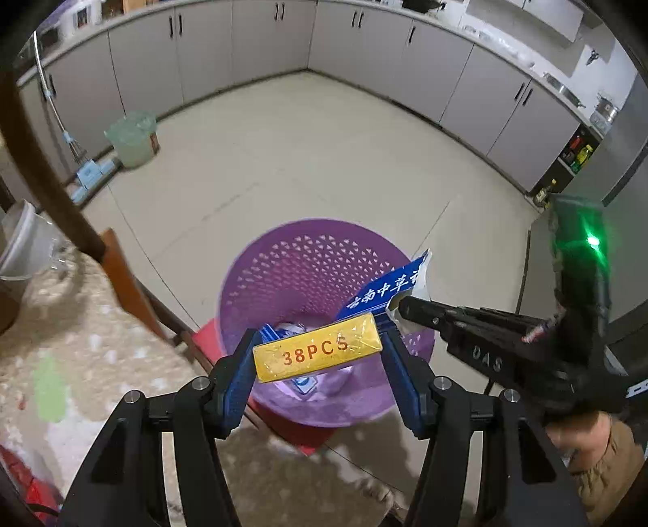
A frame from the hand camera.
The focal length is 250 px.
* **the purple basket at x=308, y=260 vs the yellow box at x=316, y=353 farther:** The purple basket
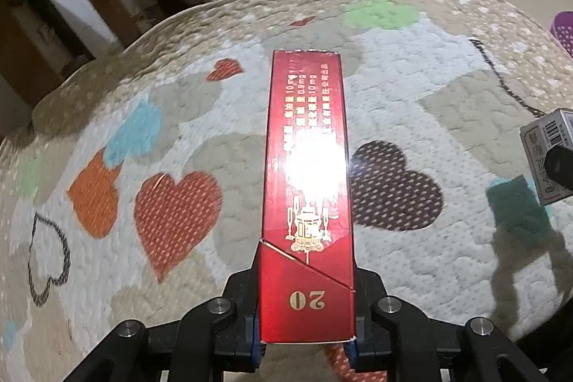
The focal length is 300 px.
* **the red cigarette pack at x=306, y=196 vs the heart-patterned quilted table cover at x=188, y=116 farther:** The heart-patterned quilted table cover
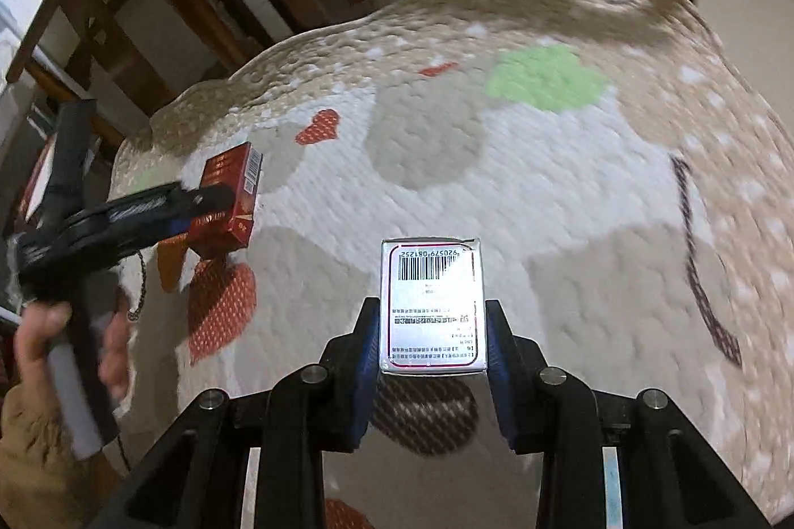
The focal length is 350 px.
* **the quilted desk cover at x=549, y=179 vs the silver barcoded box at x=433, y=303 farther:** The quilted desk cover
